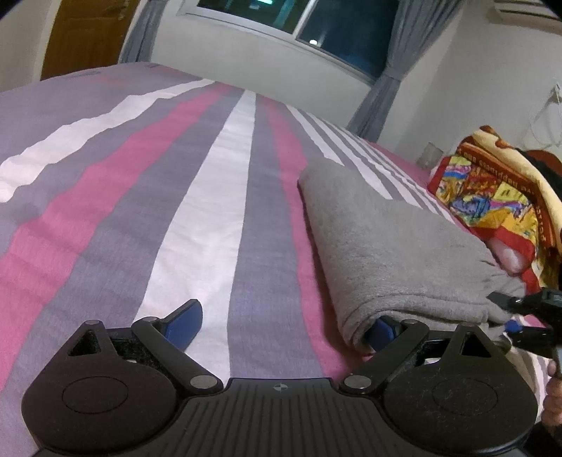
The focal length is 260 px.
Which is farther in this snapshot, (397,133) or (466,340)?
(397,133)

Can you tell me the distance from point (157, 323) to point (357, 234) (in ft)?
0.452

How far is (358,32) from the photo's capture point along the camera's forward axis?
1.488 meters

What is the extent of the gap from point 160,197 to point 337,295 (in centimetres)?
14.6

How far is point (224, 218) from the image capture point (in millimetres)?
197

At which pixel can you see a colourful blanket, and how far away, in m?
(491, 197), 0.679 m

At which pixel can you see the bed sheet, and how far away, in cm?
[210,210], 19.7 cm

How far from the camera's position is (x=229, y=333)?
0.397 ft

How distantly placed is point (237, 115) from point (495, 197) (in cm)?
84.1

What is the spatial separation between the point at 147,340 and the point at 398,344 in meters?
0.085

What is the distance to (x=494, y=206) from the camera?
0.657 meters

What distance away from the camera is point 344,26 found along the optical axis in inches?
57.41

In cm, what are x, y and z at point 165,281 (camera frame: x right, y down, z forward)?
(-6.2, 2.0, 13.0)

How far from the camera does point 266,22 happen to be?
140.6cm

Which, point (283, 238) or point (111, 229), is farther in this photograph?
point (283, 238)

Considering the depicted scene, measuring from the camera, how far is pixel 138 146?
0.787 ft

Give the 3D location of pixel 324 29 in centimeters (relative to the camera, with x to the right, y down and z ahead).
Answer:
(32.1, -159.9, 146.9)

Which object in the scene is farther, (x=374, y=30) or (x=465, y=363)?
(x=374, y=30)

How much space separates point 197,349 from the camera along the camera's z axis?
10.9 cm

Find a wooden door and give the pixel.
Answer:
[88, 35]
